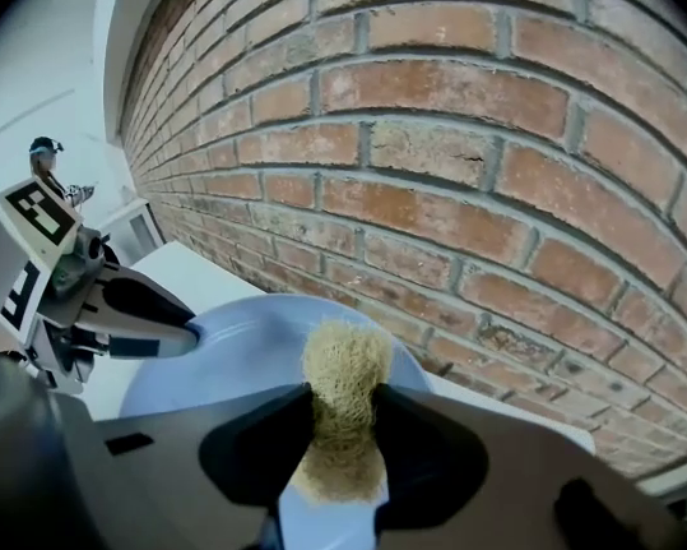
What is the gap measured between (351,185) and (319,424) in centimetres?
22.8

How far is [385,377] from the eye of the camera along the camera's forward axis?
94mm

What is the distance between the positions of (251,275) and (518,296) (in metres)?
0.573

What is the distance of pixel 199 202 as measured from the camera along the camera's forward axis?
18.90 inches

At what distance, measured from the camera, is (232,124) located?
258 mm

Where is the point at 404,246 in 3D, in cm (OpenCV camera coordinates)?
(7.2, -3.4, 22.1)

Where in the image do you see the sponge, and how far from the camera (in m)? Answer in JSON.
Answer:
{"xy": [344, 359], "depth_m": 0.089}

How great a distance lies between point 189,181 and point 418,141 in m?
0.627

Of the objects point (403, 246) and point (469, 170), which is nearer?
point (469, 170)

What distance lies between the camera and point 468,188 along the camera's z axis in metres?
0.152

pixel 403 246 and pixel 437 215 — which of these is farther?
pixel 403 246

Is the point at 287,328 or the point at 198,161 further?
the point at 198,161

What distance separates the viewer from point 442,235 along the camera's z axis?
0.620 ft

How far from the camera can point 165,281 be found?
281mm

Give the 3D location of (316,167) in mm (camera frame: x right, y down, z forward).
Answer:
(-33, -136, 228)

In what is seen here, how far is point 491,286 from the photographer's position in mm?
182

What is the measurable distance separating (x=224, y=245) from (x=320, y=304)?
0.493 m

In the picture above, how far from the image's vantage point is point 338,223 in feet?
0.844
